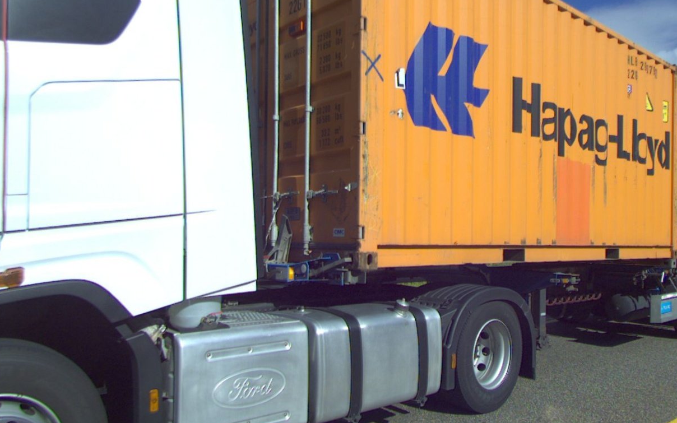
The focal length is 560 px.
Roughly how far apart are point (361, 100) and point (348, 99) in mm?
153

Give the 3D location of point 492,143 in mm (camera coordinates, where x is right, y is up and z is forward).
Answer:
(1342, 570, 4878)

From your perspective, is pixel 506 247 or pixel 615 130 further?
pixel 615 130

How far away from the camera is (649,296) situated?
26.4ft

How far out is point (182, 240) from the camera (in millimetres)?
2984

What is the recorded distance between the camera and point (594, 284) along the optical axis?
27.1ft

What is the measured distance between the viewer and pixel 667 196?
749cm

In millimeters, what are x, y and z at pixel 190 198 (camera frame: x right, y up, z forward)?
(-801, 66, 3011)

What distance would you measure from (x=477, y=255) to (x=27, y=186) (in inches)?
136

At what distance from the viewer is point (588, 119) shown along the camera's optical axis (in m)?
6.12

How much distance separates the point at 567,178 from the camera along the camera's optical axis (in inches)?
225

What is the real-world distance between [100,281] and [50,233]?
0.30 metres

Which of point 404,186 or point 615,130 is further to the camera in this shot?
point 615,130

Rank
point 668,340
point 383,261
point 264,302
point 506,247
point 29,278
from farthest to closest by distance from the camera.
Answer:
1. point 668,340
2. point 506,247
3. point 264,302
4. point 383,261
5. point 29,278

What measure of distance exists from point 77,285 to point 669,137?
750cm

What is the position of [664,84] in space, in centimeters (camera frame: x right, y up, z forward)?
(427, 159, 739)

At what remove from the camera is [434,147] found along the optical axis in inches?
171

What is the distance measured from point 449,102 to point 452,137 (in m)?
0.27

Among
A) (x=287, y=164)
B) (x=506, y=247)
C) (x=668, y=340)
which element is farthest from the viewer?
(x=668, y=340)

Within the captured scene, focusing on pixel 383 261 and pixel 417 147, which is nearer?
pixel 383 261

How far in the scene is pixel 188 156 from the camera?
3002 mm

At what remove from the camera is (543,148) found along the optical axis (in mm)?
5424

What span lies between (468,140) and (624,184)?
306 centimetres
